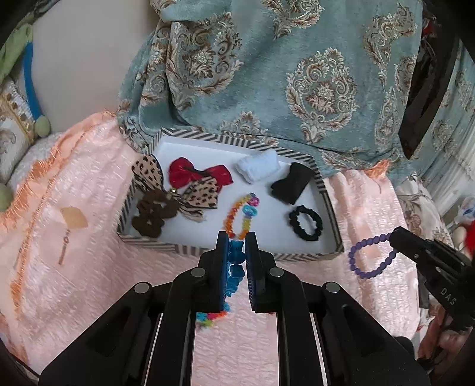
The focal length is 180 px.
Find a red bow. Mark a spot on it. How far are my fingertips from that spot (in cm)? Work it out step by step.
Where the fingertips would meet: at (234, 242), depth ≈ 13.1 cm
Red bow: at (182, 172), depth ≈ 28.9 cm
Forward = object depth - fingertip depth = 28.9 - 13.1 = 15.8 cm
Right of the fingertips ≈ -8.6 cm
Down from the fingertips ≈ -7.1 cm
Straight-line distance = √(forward² + right² + down²) = √(15.8² + (-8.6)² + (-7.1)²) = 19.3 cm
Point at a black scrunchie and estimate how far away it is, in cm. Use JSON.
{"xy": [300, 209], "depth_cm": 30.8}
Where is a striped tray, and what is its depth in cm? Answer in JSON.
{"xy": [218, 142], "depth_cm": 35.7}
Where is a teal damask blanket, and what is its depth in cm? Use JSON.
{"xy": [314, 78], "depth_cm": 34.4}
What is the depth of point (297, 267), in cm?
25.1
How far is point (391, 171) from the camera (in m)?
0.49
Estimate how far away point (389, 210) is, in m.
0.40
